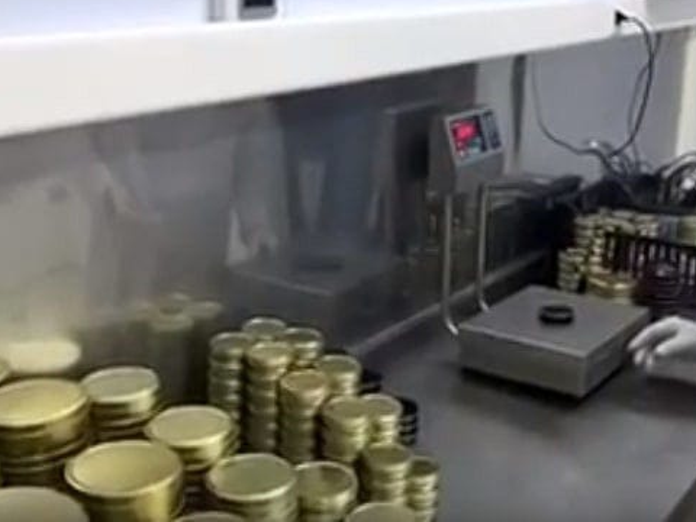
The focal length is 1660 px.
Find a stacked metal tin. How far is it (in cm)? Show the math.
Position in the image: (196, 442)
Edge pixels: (187, 406), (203, 503)
Size in pixels = √((203 − 187)² + (503 − 406)²) = 98 px
Physical size ≈ 12.8 cm
Depth = focal length × physical size / size in pixels = 1660 × 12.8 / 98 = 216.8 cm
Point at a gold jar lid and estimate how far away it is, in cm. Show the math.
Position in the image: (125, 470)
Edge pixels: (65, 473), (181, 469)
Size in pixels = √((181 − 65)² + (473 − 469)²) = 116 px
Physical size ≈ 14.4 cm
Depth = focal length × physical size / size in pixels = 1660 × 14.4 / 116 = 206.1 cm
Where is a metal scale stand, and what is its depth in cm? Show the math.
Position in the image: (531, 312)
Edge pixels: (435, 126), (580, 396)
Size in pixels = √((580 − 435)² + (396 − 126)²) = 306 px
Physical size ≈ 52.2 cm
Depth = focal length × physical size / size in pixels = 1660 × 52.2 / 306 = 283.2 cm
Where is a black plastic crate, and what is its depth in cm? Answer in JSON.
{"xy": [693, 273], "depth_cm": 325.7}
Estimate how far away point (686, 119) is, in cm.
419.3
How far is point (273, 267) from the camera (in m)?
2.652
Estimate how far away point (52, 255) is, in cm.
226.8
